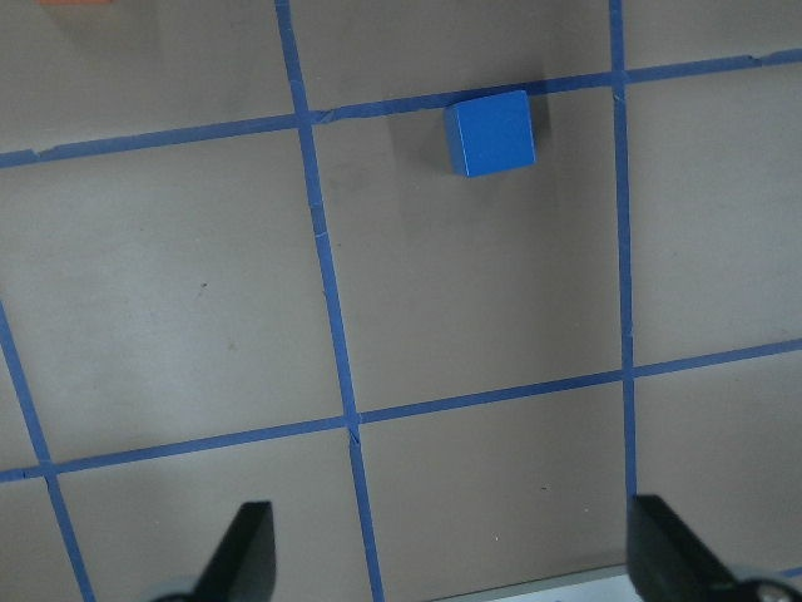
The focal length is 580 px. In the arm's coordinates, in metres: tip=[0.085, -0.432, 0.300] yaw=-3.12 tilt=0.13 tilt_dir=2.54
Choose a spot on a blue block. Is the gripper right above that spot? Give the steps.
Blue block: at (489, 131)
Going straight down, the gripper lands at: (381, 308)
Gap right in the image ≈ 0.075 m
Gap up in the image ≈ 0.128 m
Image right, in the arm's axes = (cos(yaw), sin(yaw)) = (cos(-3.12), sin(-3.12)) = (-1.000, -0.022)
Image up, in the arm's axes = (-sin(yaw), cos(yaw)) = (0.022, -1.000)
Move = gap right × image right + gap up × image up = 0.075 × (-1.000, -0.022) + 0.128 × (0.022, -1.000) = (-0.072, -0.130) m
New position = tip + move = (0.085, -0.432) + (-0.072, -0.130) = (0.013, -0.562) m
Length of the move = √((-0.072)² + (-0.130)²) = 0.149 m
Lined up (within 0.02 m)? 0.149 ≥ 0.02, so no
